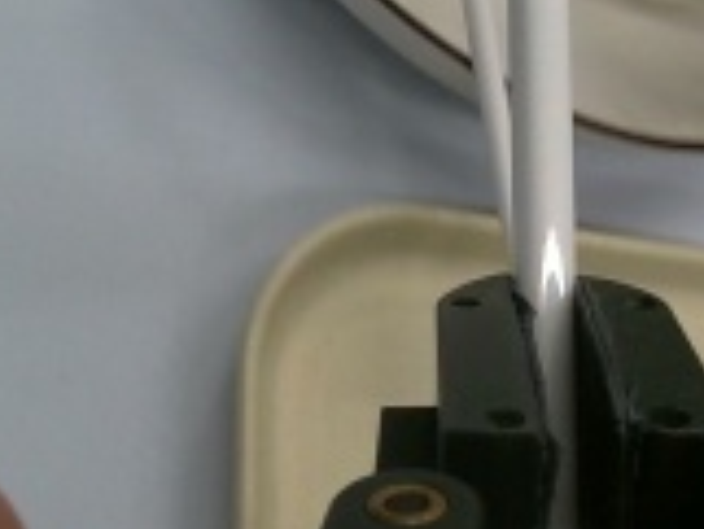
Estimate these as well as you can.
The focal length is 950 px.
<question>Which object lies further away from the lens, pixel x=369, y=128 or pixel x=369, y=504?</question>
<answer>pixel x=369, y=128</answer>
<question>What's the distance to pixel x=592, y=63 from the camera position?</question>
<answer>220 mm</answer>
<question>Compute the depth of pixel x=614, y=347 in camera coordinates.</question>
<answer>89 mm</answer>
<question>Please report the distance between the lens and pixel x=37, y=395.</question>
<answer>157 mm</answer>
